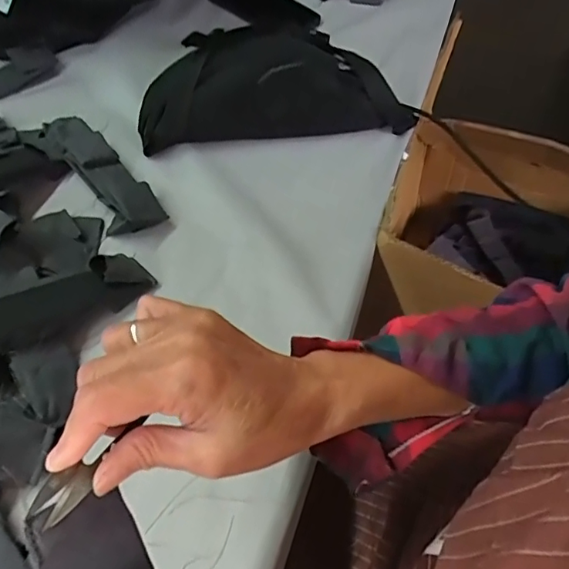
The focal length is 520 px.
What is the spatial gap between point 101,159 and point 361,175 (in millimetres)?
281

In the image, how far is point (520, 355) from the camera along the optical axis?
0.31 meters

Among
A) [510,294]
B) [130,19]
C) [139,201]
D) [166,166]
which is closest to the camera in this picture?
[510,294]

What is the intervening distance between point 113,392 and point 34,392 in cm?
23.0

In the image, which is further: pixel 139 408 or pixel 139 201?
pixel 139 201

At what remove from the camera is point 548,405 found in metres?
0.27

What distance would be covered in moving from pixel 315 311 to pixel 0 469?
28.9 centimetres

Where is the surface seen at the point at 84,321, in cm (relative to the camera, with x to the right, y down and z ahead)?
(-18.1, 3.4, 47.3)

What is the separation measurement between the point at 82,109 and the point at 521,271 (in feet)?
2.50

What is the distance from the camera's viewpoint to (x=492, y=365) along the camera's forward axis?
0.31 m

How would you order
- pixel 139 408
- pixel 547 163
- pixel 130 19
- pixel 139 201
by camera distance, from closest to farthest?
pixel 139 408, pixel 139 201, pixel 130 19, pixel 547 163

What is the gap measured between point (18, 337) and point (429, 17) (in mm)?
629

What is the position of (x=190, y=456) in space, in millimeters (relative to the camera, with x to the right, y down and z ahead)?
(-43, 79, 239)

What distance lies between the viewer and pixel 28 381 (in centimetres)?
41.6

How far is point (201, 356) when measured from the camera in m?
0.23

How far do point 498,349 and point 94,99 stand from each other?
0.56 metres

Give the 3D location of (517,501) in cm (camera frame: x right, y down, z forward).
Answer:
(10.6, 9.8, 23.7)

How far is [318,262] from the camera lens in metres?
0.53

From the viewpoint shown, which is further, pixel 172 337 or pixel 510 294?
pixel 510 294

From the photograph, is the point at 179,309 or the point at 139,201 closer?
the point at 179,309

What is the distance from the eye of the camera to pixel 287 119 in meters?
0.61

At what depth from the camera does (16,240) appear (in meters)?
0.48

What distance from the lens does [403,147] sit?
0.60m
